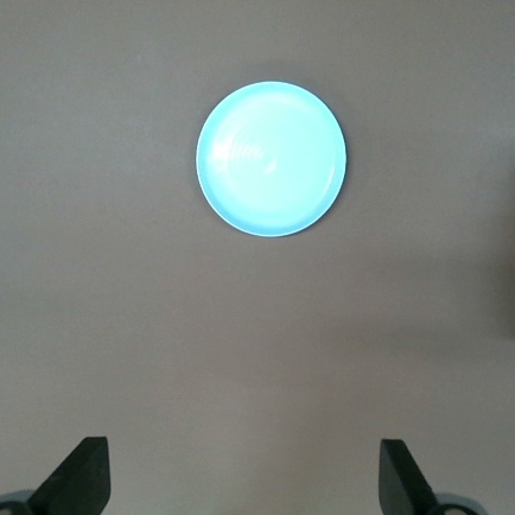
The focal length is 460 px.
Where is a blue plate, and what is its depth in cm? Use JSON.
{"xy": [271, 153], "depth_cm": 57.8}
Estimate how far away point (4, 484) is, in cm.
71.5
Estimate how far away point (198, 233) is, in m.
0.610
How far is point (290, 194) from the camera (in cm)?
58.6
